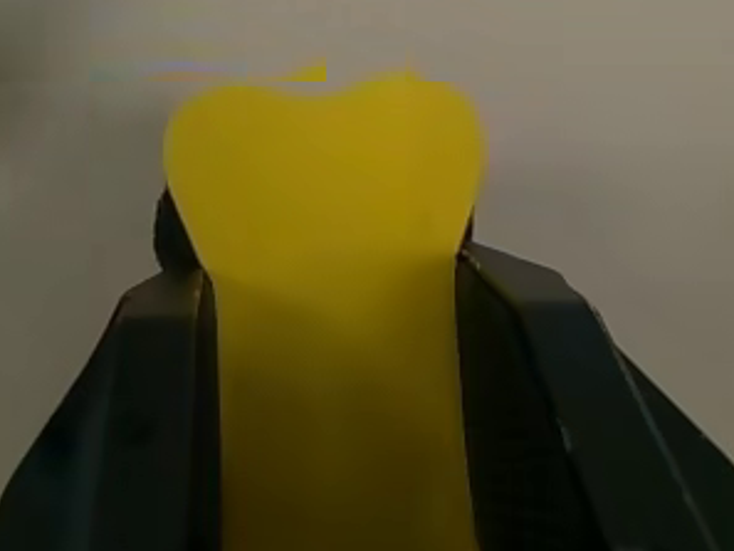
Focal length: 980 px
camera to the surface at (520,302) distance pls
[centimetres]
About 8.2 centimeters.
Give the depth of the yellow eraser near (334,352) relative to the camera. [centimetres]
About 9.2 centimeters.
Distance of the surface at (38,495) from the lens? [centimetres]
About 6.5 centimeters.
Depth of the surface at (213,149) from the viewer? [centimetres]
About 9.3 centimeters.
